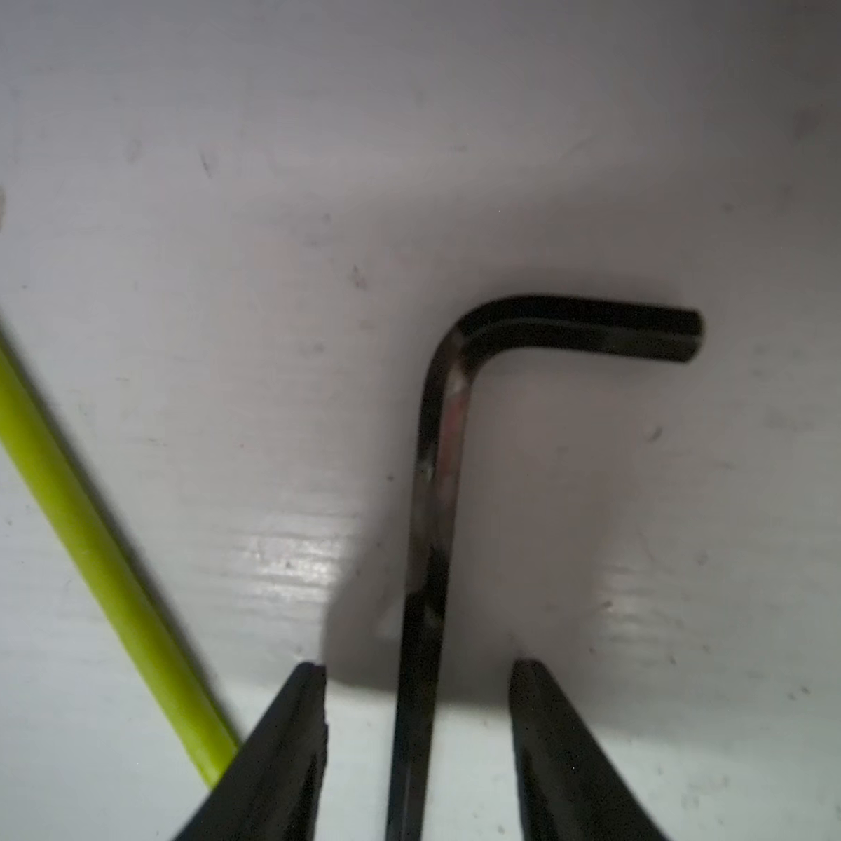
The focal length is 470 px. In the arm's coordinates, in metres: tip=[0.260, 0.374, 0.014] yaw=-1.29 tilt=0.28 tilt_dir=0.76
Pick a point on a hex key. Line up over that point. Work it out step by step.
Hex key: at (638, 331)
Spot straight below the gripper: (416, 680)
Error right in the image ≈ 0.036 m
Error up in the image ≈ 0.067 m
Image right, in the arm's axes = (cos(yaw), sin(yaw)) = (cos(-1.29), sin(-1.29)) = (0.277, -0.961)
Image up, in the arm's axes = (-sin(yaw), cos(yaw)) = (0.961, 0.277)
Move = error right * image right + error up * image up = 0.036 * (0.277, -0.961) + 0.067 * (0.961, 0.277) = (0.074, -0.016) m
Goal = tip + move = (0.260, 0.374) + (0.074, -0.016) = (0.334, 0.358) m
Distance to move = sqrt(0.074^2 + (-0.016)^2) = 0.076 m
Already lined up (within 0.02 m)? 0.076 >= 0.02, so no
